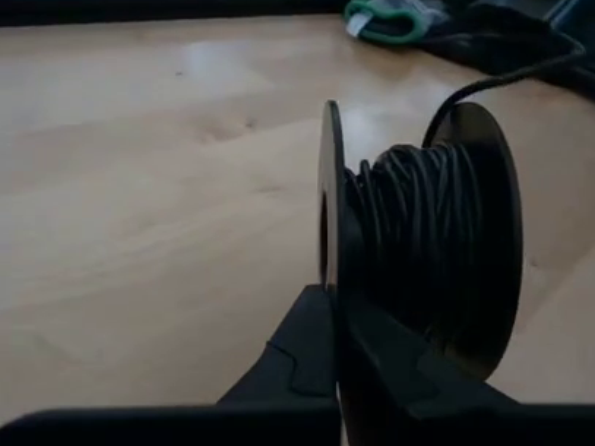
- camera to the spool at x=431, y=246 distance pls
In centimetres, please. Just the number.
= 11.3
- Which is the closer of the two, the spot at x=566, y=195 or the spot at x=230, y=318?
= spot at x=230, y=318
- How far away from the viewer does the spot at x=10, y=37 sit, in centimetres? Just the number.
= 29.7
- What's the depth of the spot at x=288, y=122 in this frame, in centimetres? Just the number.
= 29.9
